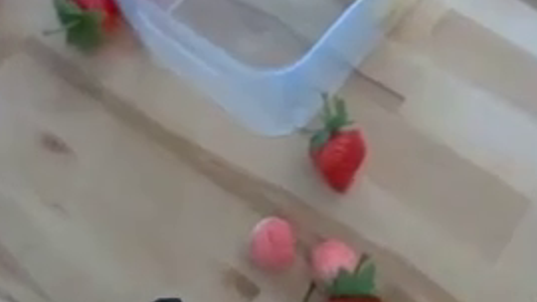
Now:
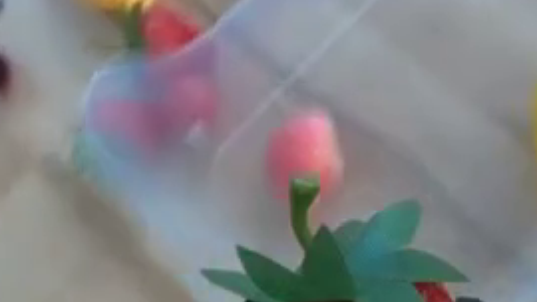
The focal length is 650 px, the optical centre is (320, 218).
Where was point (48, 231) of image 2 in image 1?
[34, 83]
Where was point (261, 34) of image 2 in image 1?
out of view
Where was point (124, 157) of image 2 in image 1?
out of view
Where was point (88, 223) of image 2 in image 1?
[64, 75]
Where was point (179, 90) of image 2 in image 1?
out of view
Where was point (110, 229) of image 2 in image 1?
[81, 77]
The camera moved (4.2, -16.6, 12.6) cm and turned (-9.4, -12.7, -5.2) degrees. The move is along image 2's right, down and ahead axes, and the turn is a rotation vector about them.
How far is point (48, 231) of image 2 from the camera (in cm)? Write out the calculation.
Match in image 1: (34, 83)
Lens distortion: small
Corrected for the turn = (34, 83) rotated by (9.4, 12.7, 5.2) degrees = (201, -39)
Parallax in y = -39 - 231 = -270 px
Pixels from centre = -39 - 218 = -257 px
Depth = (focal length * move down - pixels from centre * move ahead) / parallax = (650 * (-16.6) - (-257) * 12.6) / (-270) = (-10790 - (-3238.2)) / (-270) = -7551.8 / (-270) = 28.0 cm
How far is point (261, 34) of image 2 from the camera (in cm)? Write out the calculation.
Match in image 1: out of view, so can't triangulate
Depth: about 27.5 cm
